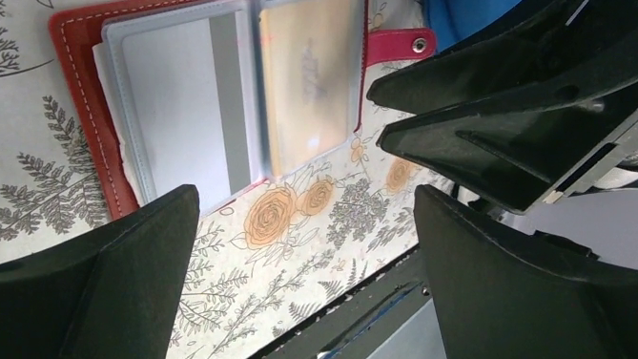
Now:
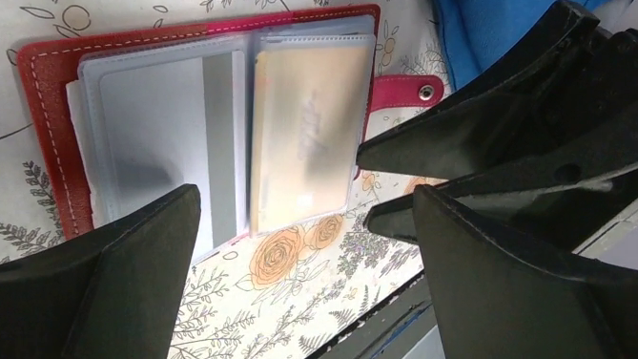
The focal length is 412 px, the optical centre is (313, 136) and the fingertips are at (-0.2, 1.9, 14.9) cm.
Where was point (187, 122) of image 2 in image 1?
[200, 78]
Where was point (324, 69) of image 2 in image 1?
[319, 19]
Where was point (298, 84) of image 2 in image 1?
[296, 35]
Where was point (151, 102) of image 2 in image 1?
[167, 61]
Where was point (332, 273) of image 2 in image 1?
[321, 242]
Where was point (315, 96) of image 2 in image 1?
[311, 44]
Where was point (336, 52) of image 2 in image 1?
[329, 4]
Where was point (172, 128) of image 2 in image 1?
[187, 84]
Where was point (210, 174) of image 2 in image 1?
[223, 125]
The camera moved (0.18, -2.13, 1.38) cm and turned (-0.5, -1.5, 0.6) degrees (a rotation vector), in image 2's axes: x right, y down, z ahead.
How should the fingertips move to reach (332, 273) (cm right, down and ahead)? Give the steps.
In image 1: (321, 242)
Lens distortion: small
Without the rotation = (321, 242) rotated by (0.5, 1.5, -0.6) degrees = (333, 238)
Parallax in y = 238 - 273 = -35 px
Pixels from centre = 238 - 136 = 102 px
Depth = (focal length * move down - pixels from centre * move ahead) / parallax = (412 * (-2.13) - 102 * 1.38) / (-35) = (-877.56 - 140.76) / (-35) = -1018.32 / (-35) = 29.1 cm
Right of the camera = (x - centre x) * depth / focal length = (332 - 313) * 29.1 / 412 = 1.3 cm
Down from the camera = (y - centre y) * depth / focal length = (273 - 136) * 29.1 / 412 = 9.7 cm
From the fingertips = (right, down, depth) - fingertips = (1.3, 9.7, 29.1) - (-0.2, 1.9, 14.9) = (1.5, 7.8, 14.2) cm
Between the fingers? no
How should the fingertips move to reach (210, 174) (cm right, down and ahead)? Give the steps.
In image 1: (223, 125)
Lens distortion: small
Without the rotation = (223, 125) rotated by (0.5, 1.5, -0.6) degrees = (234, 122)
Parallax in y = 122 - 174 = -52 px
Pixels from centre = 122 - 136 = -14 px
Depth = (focal length * move down - pixels from centre * move ahead) / parallax = (412 * (-2.13) - (-14) * 1.38) / (-52) = (-877.56 - (-19.32)) / (-52) = -858.24 / (-52) = 16.5 cm
Right of the camera = (x - centre x) * depth / focal length = (210 - 313) * 16.5 / 412 = -4.1 cm
Down from the camera = (y - centre y) * depth / focal length = (174 - 136) * 16.5 / 412 = 1.5 cm
From the fingertips = (right, down, depth) - fingertips = (-4.1, 1.5, 16.5) - (-0.2, 1.9, 14.9) = (-3.9, -0.4, 1.6) cm
Between the fingers? maybe
